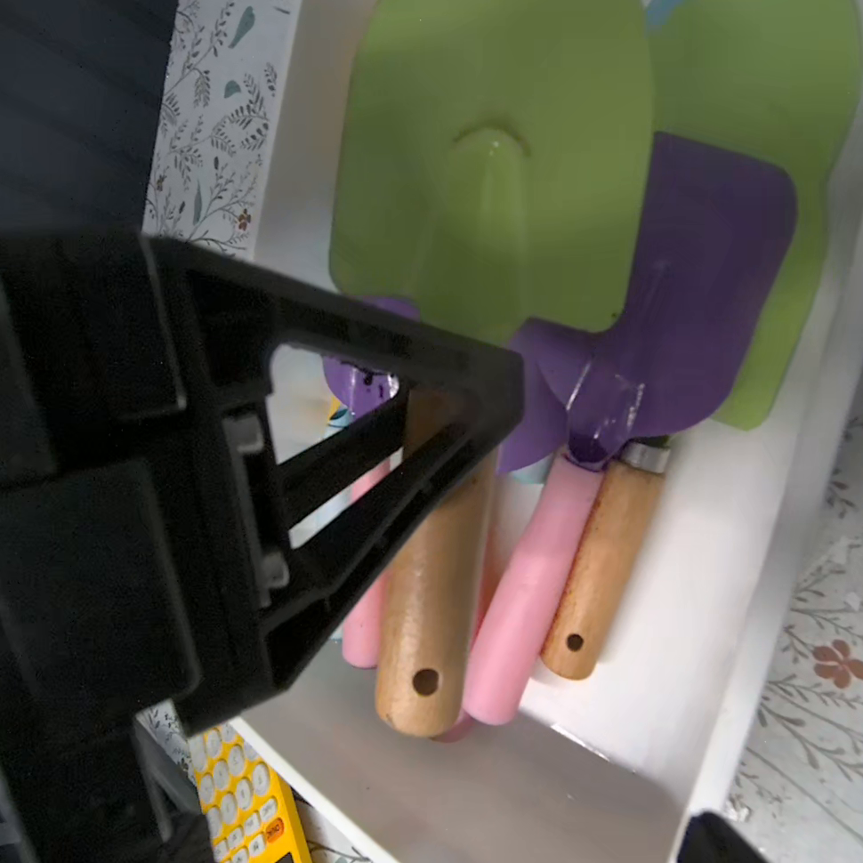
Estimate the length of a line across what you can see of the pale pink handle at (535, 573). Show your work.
Actual span: about 9.7 cm
Opposite edges: (478, 719), (578, 467)
Span in pixels = sqrt((578 - 478)^2 + (719 - 467)^2) = 271 px
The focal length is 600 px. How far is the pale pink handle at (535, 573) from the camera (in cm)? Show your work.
Distance = focal length * actual span / span in pixels = 600 * 9.7 / 271 = 21.5 cm
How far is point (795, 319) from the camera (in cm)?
19.9
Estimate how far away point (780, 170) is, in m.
0.185
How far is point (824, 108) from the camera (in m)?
0.190
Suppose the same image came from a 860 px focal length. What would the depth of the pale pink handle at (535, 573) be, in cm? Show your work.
Distance = focal length * actual span / span in pixels = 860 * 9.7 / 271 = 30.8 cm
